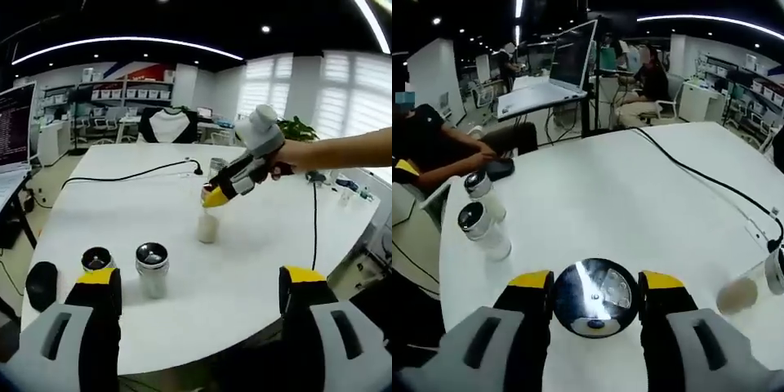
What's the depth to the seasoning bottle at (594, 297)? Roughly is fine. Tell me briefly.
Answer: It's about 0.08 m away.
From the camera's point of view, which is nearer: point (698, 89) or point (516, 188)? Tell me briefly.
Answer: That would be point (516, 188).
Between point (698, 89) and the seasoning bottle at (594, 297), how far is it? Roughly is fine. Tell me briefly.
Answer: ~3.50 m
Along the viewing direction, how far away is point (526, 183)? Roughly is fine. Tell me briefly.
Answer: Maybe 0.35 m.
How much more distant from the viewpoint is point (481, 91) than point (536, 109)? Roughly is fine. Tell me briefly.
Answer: Around 2.07 m deeper.
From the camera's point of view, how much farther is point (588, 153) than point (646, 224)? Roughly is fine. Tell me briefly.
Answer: Depth difference is 0.15 m.
